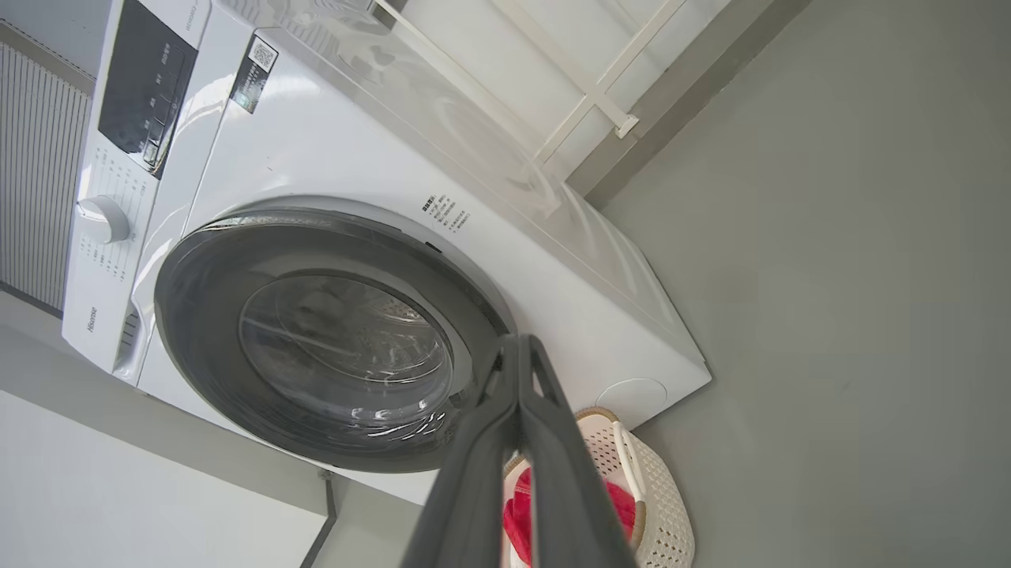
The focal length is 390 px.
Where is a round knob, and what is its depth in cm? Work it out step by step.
Position in the image: (102, 220)
Edges: (98, 196), (110, 243)
Apparent span = √((110 − 98)² + (243 − 196)²) = 49 px
Physical span ≈ 5.1 cm
Depth = focal length × physical span ÷ apparent span = 390 × 5.1 ÷ 49 = 40.6 cm
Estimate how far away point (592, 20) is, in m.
1.06
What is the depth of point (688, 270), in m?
0.76
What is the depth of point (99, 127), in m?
0.36
